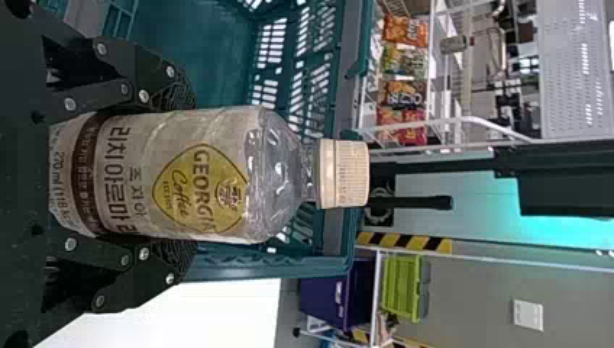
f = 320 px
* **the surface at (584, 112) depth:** 1093 millimeters.
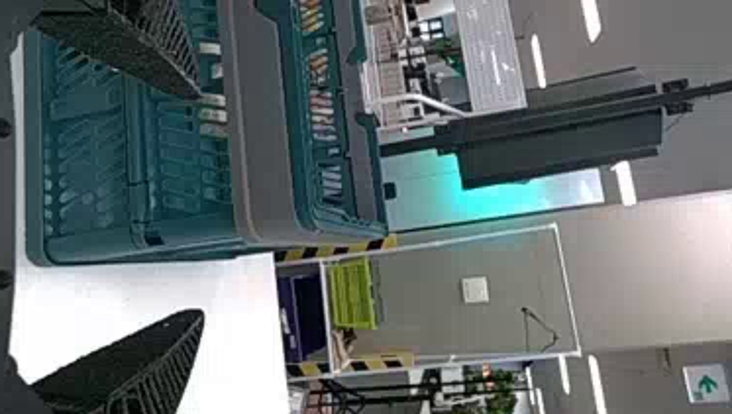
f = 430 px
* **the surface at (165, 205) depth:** 337 millimeters.
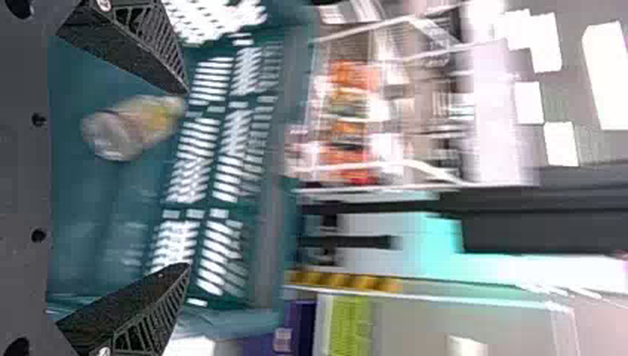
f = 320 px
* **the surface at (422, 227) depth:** 2048 millimeters.
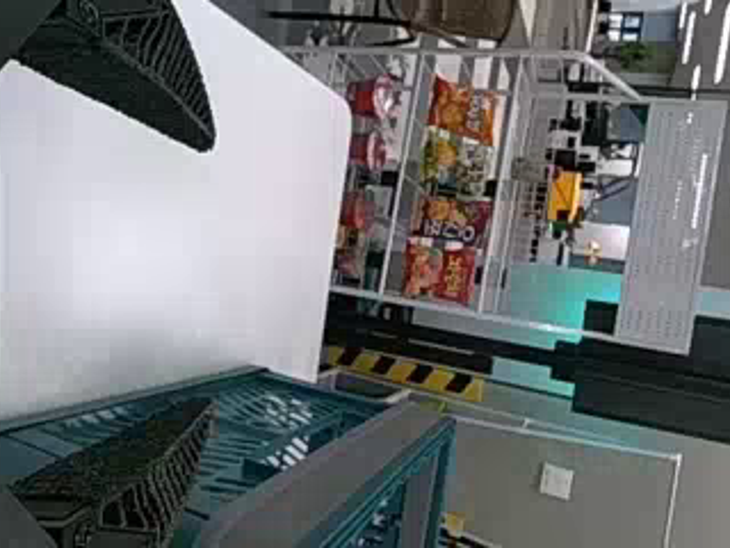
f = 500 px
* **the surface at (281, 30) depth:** 1884 millimeters.
